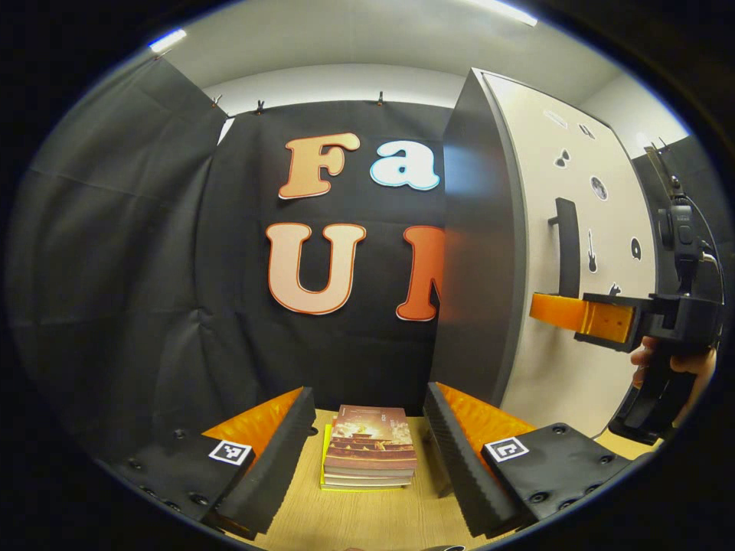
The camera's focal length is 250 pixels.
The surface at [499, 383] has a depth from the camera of 24.4 centimetres.
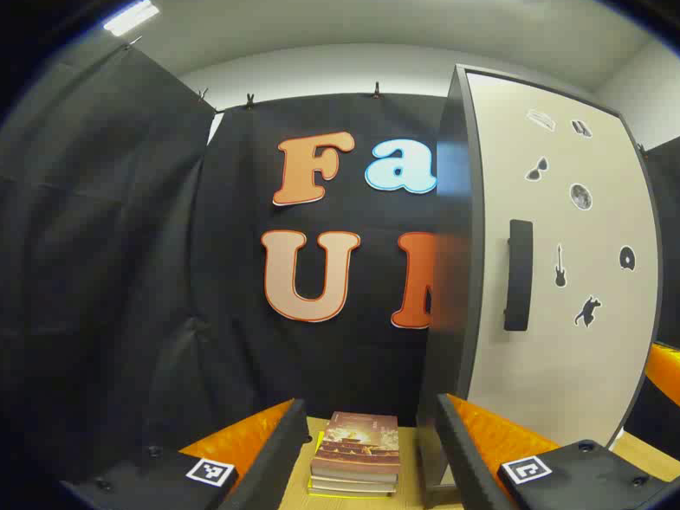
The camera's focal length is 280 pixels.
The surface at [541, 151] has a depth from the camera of 31.5 centimetres.
